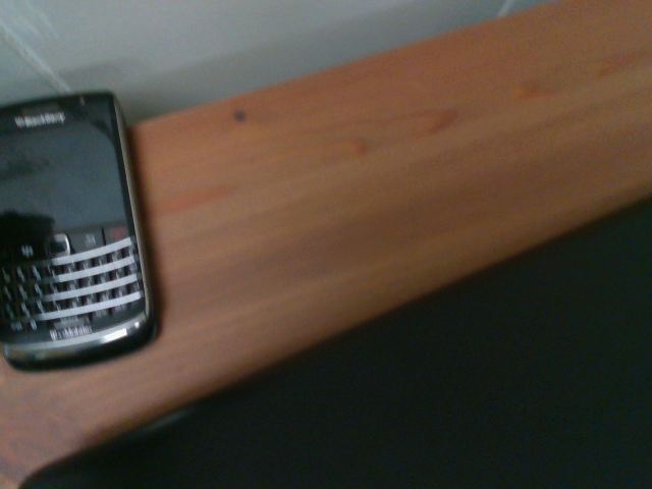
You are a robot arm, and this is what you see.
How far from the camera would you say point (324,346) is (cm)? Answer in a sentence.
The z-distance from the camera to point (324,346) is 24 cm.

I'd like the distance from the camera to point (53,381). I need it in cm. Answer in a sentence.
Relative to the camera, point (53,381) sits at a depth of 24 cm.

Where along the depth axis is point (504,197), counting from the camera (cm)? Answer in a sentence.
Relative to the camera, point (504,197) sits at a depth of 26 cm.

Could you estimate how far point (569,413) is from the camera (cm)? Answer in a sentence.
From where the picture was taken, point (569,413) is about 23 cm away.

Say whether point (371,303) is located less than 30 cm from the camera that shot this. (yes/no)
Yes.

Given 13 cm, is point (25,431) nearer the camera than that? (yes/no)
No.

